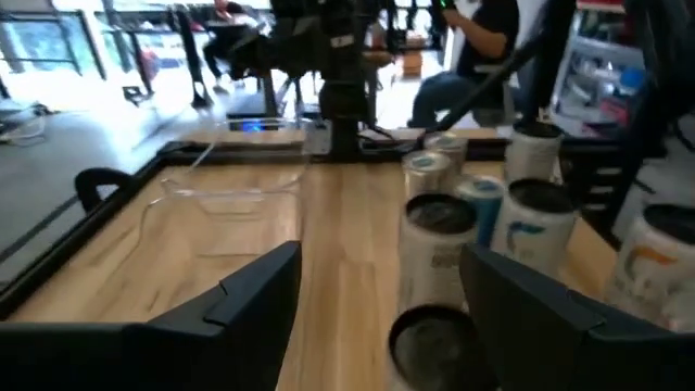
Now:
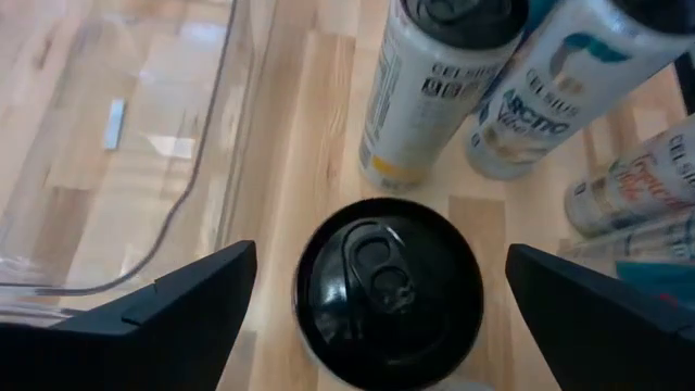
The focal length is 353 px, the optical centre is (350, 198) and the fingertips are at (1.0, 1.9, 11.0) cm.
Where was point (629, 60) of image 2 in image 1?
[546, 230]
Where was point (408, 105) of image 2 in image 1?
[425, 276]
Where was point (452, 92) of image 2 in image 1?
[449, 262]
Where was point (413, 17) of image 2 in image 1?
[417, 222]
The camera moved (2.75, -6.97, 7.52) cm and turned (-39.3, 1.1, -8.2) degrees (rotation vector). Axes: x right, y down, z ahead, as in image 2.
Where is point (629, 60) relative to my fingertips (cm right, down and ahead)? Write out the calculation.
In image 1: (546, 230)
Lens distortion: small
Without the rotation = (546, 230) rotated by (39.3, -1.1, 8.2) degrees = (581, -3)
Shift in y = -3 − 60 = -63 px
Pixels from centre = -3 − 198 = -201 px
Depth = (focal length × move down − pixels from centre × move ahead) / shift = (353 × (-6.97) − (-201) × 7.52) / (-63) = (-2460.41 − (-1511.52)) / (-63) = -948.89 / (-63) = 15.1 cm
Right of the camera ≈ 12.1 cm
Down from the camera ≈ -6.0 cm
Offset = (right, down, depth) − fingertips = (12.1, -6.0, 15.1) − (1.0, 1.9, 11.0) = (11.1, -7.9, 4.1) cm
Between the fingers? no
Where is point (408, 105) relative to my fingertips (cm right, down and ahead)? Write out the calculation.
In image 1: (425, 276)
Lens distortion: small
Without the rotation = (425, 276) rotated by (39.3, -1.1, 8.2) degrees = (430, 32)
Shift in y = 32 − 105 = -73 px
Pixels from centre = 32 − 198 = -166 px
Depth = (focal length × move down − pixels from centre × move ahead) / shift = (353 × (-6.97) − (-166) × 7.52) / (-73) = (-2460.41 − (-1248.32)) / (-73) = -1212.09 / (-73) = 16.6 cm
Right of the camera = (x − centre x) × depth / focal length = (408 − 350) × 16.6 / 353 = 2.7 cm
Down from the camera = (y − centre y) × depth / focal length = (105 − 198) × 16.6 / 353 = -4.4 cm
Offset = (right, down, depth) − fingertips = (2.7, -4.4, 16.6) − (1.0, 1.9, 11.0) = (1.7, -6.3, 5.6) cm
Between the fingers? no
